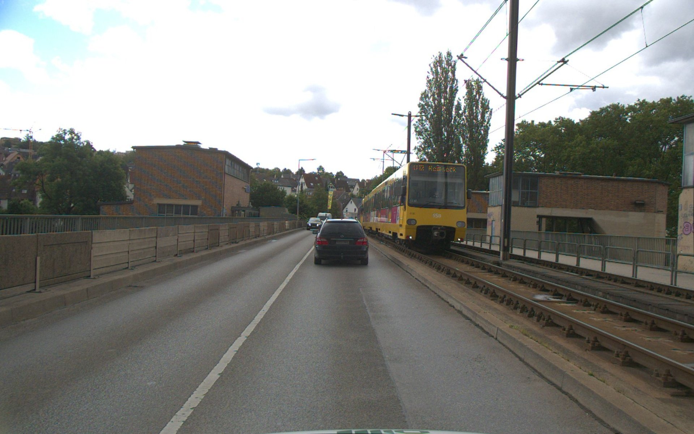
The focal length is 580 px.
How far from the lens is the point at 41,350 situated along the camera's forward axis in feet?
22.2

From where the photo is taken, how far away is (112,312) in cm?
940

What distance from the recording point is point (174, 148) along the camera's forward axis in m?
71.8

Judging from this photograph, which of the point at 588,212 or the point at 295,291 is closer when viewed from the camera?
the point at 295,291

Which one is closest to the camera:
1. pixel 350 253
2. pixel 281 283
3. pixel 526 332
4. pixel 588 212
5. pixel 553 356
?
pixel 553 356

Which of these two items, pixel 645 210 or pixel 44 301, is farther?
pixel 645 210

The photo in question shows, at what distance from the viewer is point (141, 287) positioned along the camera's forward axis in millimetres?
12508

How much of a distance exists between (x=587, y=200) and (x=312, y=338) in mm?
41798

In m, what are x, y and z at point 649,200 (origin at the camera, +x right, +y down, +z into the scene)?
(22.94, -0.97, 45.16)

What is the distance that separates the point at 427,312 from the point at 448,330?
5.04 ft

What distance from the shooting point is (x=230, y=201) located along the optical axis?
7684 cm

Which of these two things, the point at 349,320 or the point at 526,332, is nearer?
the point at 526,332

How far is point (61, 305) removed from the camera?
30.5 feet

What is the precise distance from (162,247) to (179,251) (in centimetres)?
170

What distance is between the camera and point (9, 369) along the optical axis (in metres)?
5.88

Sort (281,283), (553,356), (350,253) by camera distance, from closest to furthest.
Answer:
(553,356) → (281,283) → (350,253)

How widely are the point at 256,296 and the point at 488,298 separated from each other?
451 cm

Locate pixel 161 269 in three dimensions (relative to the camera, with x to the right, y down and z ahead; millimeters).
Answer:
(-4804, 1342, 14640)

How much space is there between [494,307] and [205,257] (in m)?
12.4

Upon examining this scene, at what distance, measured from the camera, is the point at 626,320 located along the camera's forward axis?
9.09 m

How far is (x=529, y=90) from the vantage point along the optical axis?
1933 centimetres

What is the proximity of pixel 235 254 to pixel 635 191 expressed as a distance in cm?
3400

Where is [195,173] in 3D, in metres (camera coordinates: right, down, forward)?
(-19.38, -4.68, 72.08)
